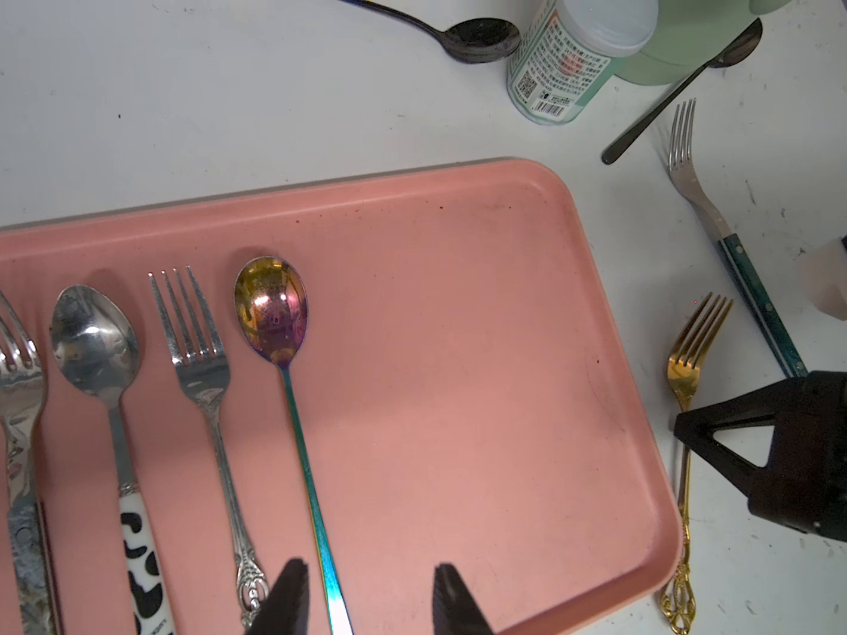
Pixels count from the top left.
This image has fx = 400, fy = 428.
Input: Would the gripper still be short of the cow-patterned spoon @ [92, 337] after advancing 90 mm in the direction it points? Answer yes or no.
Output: Yes.
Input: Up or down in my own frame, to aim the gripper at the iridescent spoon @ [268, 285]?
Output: Up.
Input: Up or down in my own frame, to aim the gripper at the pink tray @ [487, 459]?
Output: Down.
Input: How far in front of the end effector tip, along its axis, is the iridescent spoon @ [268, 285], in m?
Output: 0.143 m.
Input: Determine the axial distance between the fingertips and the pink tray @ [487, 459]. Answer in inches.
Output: 5.0 in.
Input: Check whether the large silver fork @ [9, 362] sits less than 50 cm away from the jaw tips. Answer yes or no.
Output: Yes.
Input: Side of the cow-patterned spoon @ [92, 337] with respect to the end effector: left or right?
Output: Left.
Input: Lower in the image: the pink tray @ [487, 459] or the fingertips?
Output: The fingertips.
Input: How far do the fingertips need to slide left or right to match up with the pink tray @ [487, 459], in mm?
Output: Right 69 mm.
